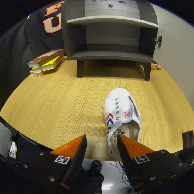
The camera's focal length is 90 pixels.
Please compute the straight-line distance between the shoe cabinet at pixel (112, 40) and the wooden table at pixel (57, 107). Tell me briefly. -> They're about 0.523 meters apart.
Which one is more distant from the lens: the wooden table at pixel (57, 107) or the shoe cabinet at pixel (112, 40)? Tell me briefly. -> My answer is the shoe cabinet.
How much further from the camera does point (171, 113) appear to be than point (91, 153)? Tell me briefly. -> by 0.040 meters
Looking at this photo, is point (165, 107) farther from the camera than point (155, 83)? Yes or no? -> No
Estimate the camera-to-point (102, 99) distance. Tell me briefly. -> Roughly 0.293 meters.
